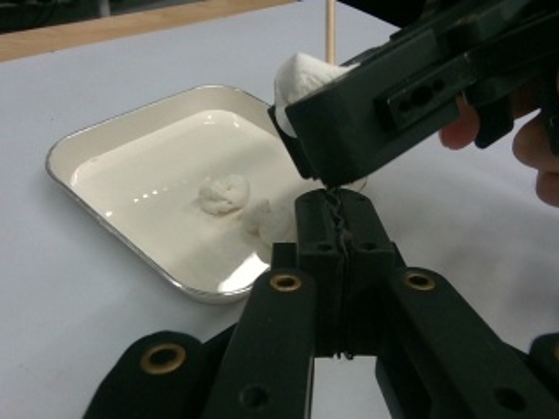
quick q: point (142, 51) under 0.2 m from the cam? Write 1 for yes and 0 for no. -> 0
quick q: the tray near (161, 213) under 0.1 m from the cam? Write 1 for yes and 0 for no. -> 0
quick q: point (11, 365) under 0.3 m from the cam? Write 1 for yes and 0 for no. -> 1
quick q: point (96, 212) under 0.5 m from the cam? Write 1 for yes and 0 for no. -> 1
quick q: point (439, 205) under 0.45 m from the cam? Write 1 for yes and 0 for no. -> 1
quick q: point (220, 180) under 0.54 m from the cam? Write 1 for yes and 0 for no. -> 1
